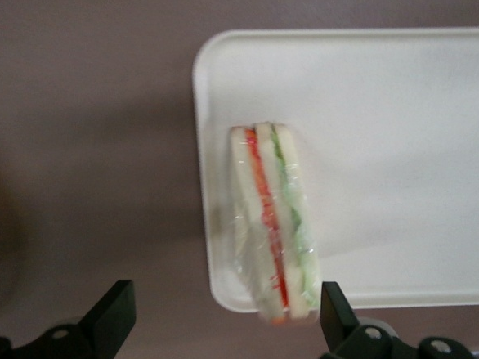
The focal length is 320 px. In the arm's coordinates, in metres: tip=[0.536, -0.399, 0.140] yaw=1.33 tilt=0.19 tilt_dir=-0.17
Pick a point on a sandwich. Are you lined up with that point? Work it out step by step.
Sandwich: at (275, 226)
Where the gripper would land: (236, 203)
Error right in the image ≈ 0.029 m
Error up in the image ≈ -0.001 m
Image right, in the arm's axes = (cos(yaw), sin(yaw)) = (cos(1.33), sin(1.33)) = (0.238, 0.971)
Image up, in the arm's axes = (-sin(yaw), cos(yaw)) = (-0.971, 0.238)
Move = error right * image right + error up * image up = 0.029 * (0.238, 0.971) + (-0.001) * (-0.971, 0.238) = (0.008, 0.028) m
Goal = tip + move = (0.536, -0.399) + (0.008, 0.028) = (0.544, -0.371) m
Distance to move = sqrt(0.008^2 + 0.028^2) = 0.029 m
Lined up (within 0.02 m)? 0.029 >= 0.02, so no
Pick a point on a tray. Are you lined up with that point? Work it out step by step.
Tray: at (399, 105)
Where the gripper would land: (236, 203)
Error right in the image ≈ 0.139 m
Error up in the image ≈ 0.073 m
Image right, in the arm's axes = (cos(yaw), sin(yaw)) = (cos(1.33), sin(1.33)) = (0.238, 0.971)
Image up, in the arm's axes = (-sin(yaw), cos(yaw)) = (-0.971, 0.238)
Move = error right * image right + error up * image up = 0.139 * (0.238, 0.971) + 0.073 * (-0.971, 0.238) = (-0.038, 0.152) m
Goal = tip + move = (0.536, -0.399) + (-0.038, 0.152) = (0.498, -0.247) m
Distance to move = sqrt((-0.038)^2 + 0.152^2) = 0.157 m
Lined up (within 0.02 m)? 0.157 >= 0.02, so no
